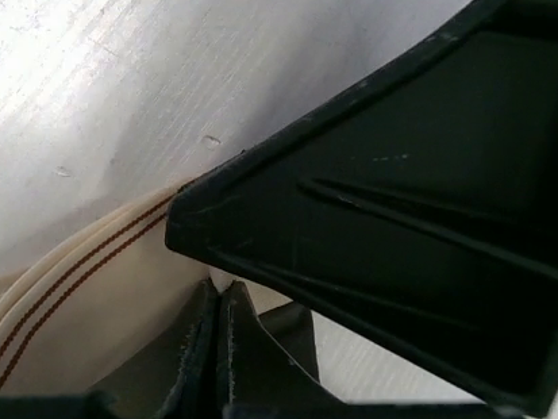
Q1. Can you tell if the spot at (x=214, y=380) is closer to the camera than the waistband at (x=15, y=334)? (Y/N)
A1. Y

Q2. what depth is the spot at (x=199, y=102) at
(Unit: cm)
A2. 14.7 cm

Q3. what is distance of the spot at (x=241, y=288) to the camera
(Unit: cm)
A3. 13.6 cm

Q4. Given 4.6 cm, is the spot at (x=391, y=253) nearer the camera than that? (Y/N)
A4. N

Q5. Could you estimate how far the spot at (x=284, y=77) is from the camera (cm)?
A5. 15.7 cm

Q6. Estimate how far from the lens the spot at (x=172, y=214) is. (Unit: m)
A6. 0.120 m

